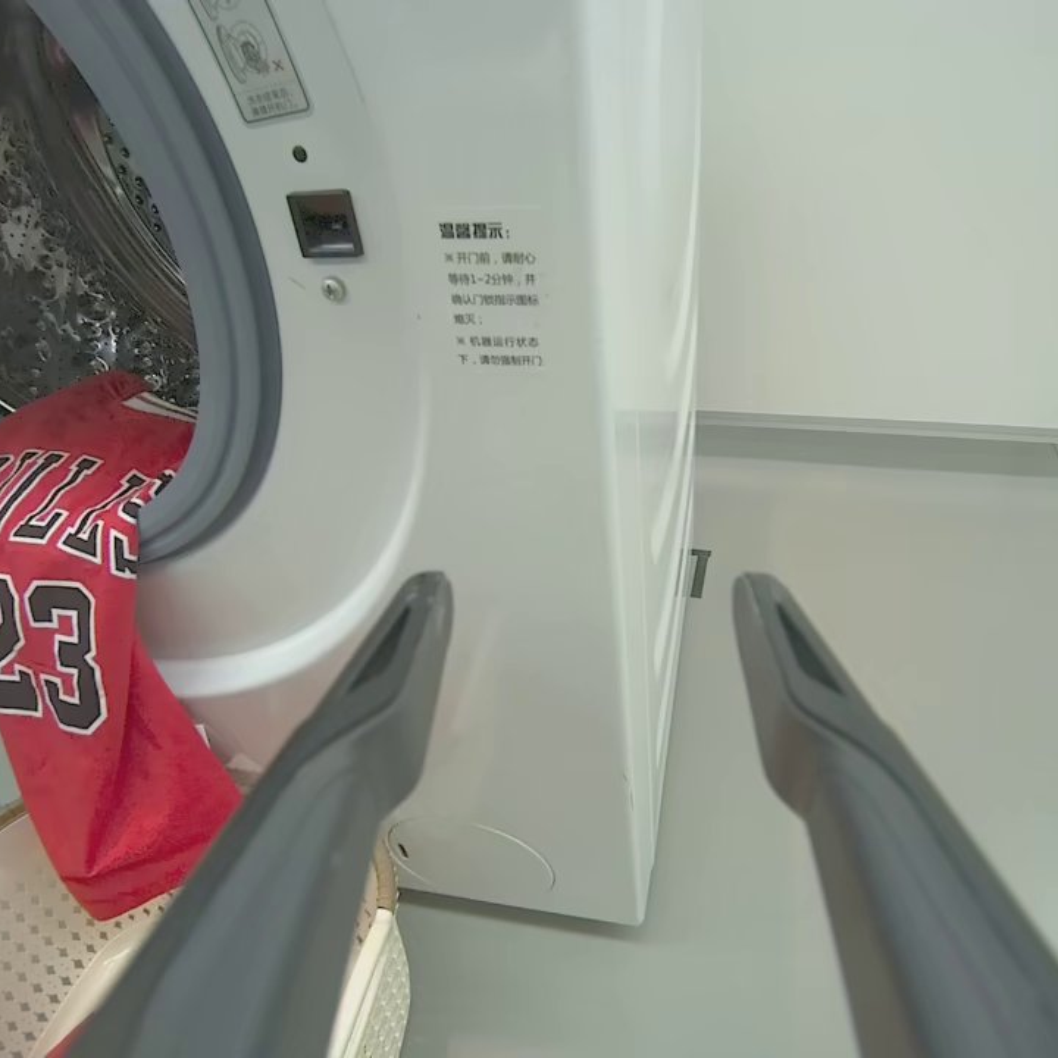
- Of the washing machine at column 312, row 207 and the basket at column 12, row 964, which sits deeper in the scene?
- the basket
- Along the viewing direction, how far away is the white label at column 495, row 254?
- approximately 21.7cm
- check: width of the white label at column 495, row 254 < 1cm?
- no
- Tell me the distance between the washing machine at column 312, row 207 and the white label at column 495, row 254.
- approximately 7.0cm
